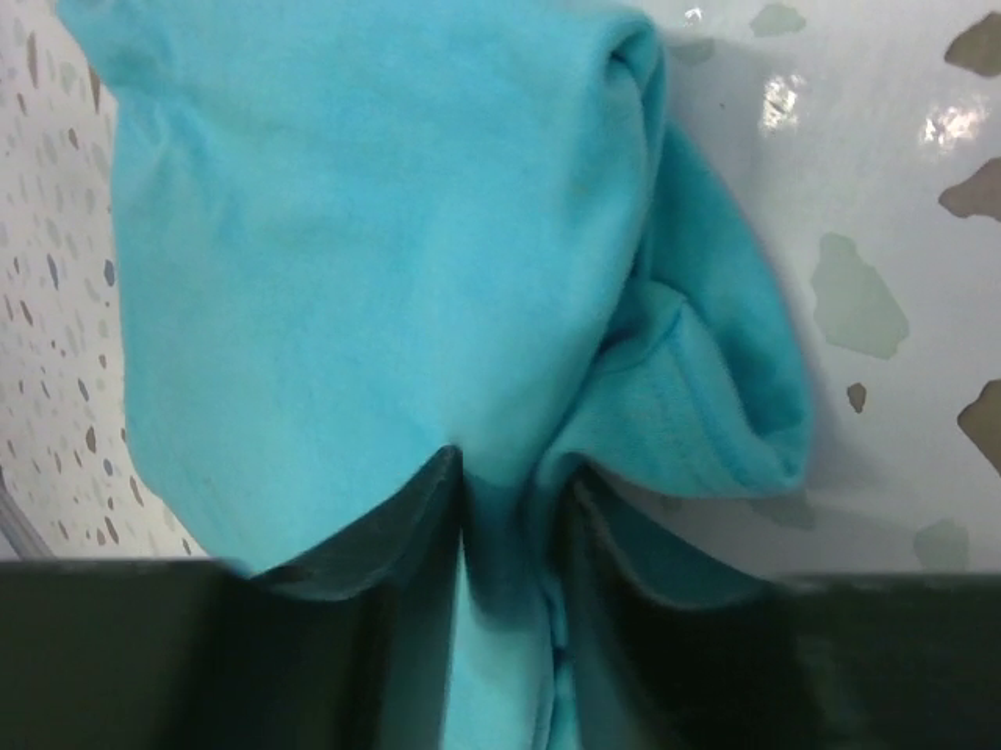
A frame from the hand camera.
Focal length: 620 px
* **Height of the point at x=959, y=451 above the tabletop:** 0.0 cm
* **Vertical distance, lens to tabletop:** 11.8 cm
